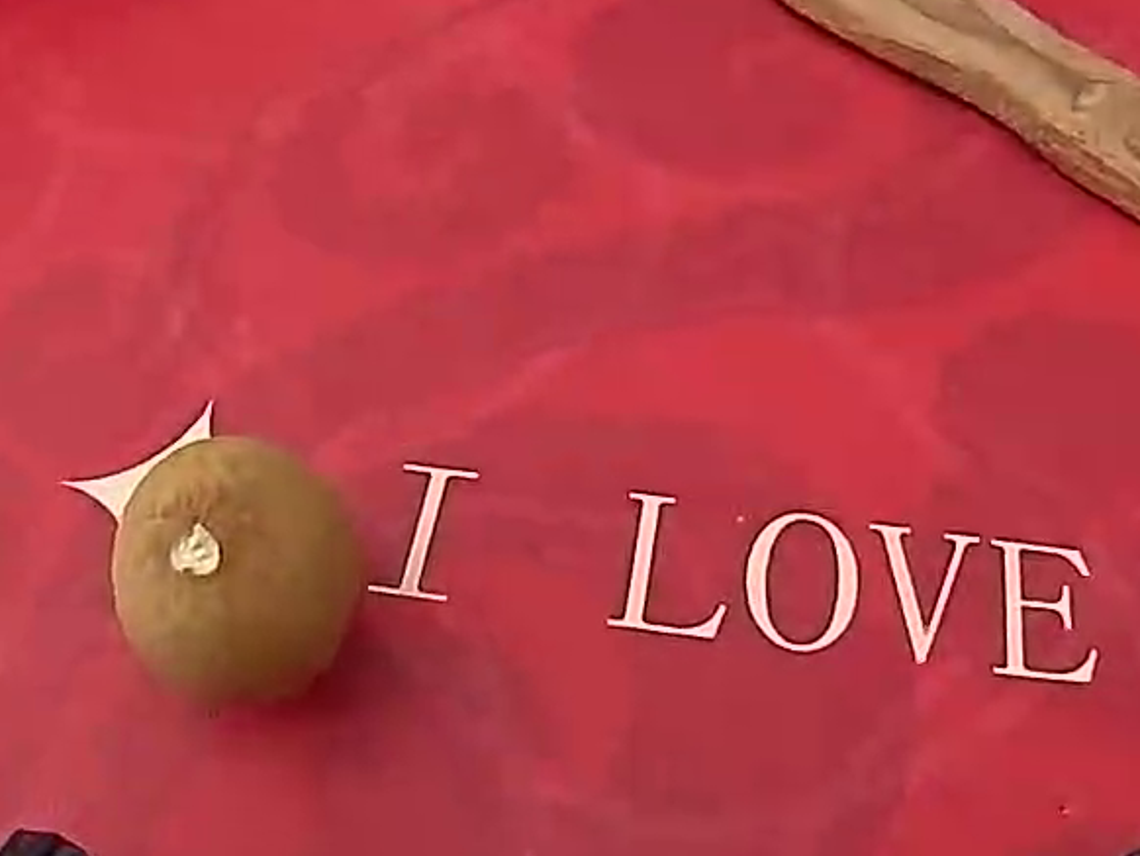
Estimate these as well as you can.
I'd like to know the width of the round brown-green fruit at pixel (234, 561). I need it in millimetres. About 25 millimetres across.
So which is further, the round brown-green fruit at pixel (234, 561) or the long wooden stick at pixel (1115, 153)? The long wooden stick, by depth.
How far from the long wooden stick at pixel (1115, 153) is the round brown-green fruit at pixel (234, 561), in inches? Straight line: 5.5 inches.
